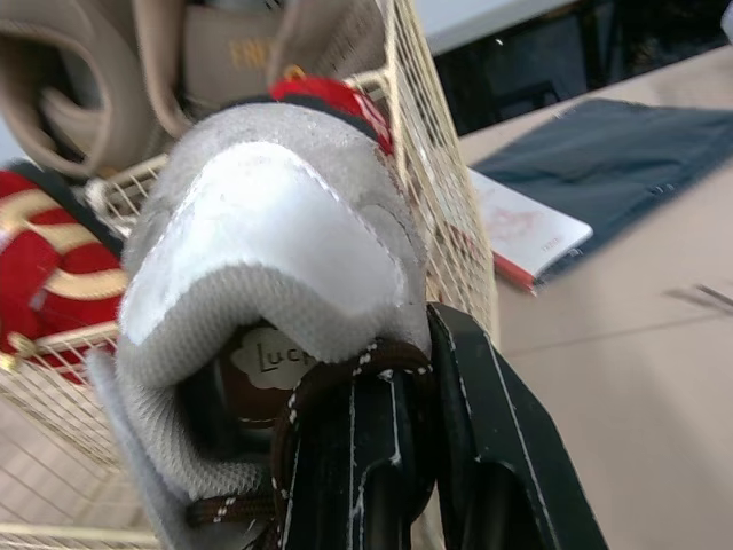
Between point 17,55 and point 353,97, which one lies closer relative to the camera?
point 353,97

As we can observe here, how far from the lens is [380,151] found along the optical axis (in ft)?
0.29

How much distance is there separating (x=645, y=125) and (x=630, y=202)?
109 mm

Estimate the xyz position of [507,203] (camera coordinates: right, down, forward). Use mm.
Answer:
(114, -61, 357)

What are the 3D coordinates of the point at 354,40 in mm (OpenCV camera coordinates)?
(-4, -90, 167)

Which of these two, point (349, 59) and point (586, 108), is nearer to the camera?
point (349, 59)

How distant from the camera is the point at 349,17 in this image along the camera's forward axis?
0.16 meters

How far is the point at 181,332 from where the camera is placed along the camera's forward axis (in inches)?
2.32

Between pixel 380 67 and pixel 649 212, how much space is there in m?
0.24

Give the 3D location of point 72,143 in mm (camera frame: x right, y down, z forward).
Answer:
(-136, -63, 207)

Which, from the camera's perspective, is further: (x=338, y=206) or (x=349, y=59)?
(x=349, y=59)

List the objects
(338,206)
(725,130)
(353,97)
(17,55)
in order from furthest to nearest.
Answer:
(725,130) > (17,55) > (353,97) > (338,206)

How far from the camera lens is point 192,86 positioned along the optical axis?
0.17 m

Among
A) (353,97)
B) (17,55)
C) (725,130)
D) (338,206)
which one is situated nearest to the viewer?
(338,206)

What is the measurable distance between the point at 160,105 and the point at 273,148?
12.7 centimetres

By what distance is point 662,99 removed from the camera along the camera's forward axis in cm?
42.5

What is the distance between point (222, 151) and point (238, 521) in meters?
0.06

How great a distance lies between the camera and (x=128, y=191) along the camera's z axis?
8.48 inches

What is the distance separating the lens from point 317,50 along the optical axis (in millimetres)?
169

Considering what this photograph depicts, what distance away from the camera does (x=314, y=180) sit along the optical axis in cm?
6.3

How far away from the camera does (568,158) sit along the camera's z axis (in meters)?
0.37

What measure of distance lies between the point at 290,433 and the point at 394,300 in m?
0.02

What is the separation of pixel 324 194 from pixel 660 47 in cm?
109.2
